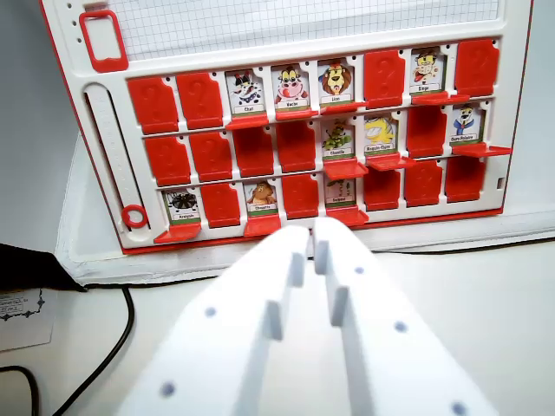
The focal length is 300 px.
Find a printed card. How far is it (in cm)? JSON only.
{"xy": [22, 316], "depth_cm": 25.2}
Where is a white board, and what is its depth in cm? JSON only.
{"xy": [104, 172], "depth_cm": 22.7}
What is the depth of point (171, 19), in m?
0.195
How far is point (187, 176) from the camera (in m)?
0.231
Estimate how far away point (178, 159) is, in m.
0.226
